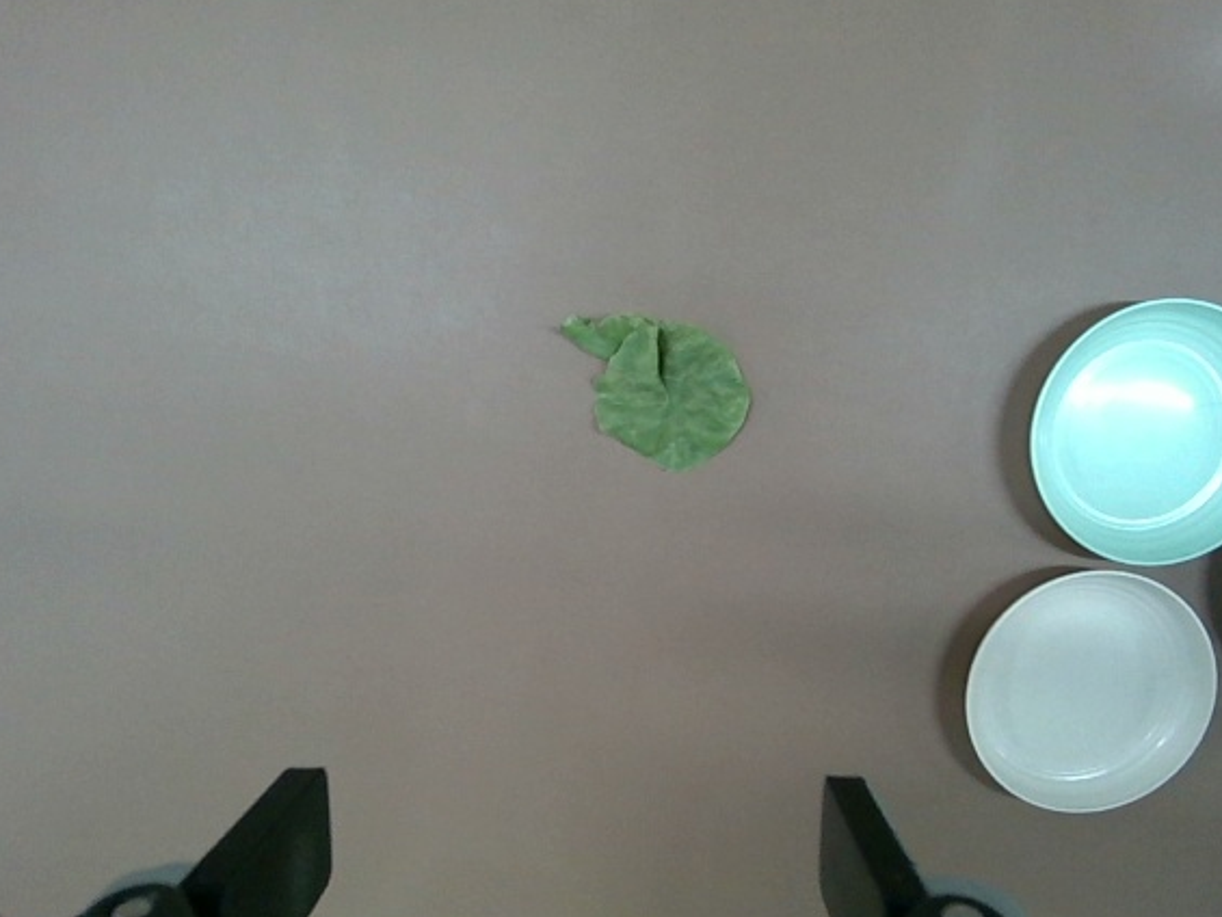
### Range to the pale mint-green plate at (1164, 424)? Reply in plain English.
It's 24.8 inches away.

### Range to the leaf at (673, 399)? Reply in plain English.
It's 24.7 inches away.

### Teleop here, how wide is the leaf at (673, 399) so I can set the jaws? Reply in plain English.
4.2 inches, roughly.

